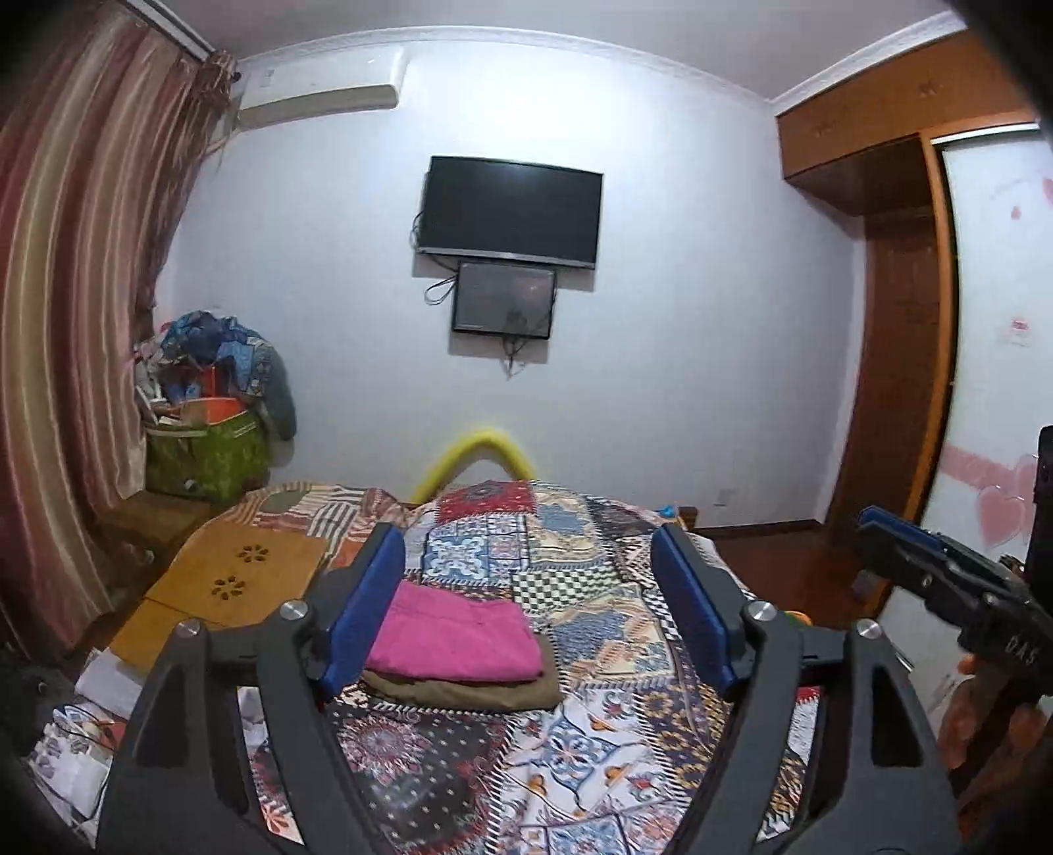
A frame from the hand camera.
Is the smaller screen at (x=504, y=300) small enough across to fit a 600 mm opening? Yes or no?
Yes
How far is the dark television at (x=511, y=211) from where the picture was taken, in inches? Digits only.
58.0
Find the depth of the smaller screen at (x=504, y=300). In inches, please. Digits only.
61.3
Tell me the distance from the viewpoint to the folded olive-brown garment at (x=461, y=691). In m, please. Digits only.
0.436
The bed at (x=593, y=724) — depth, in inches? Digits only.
15.8
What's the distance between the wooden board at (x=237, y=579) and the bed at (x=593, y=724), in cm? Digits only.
71.8
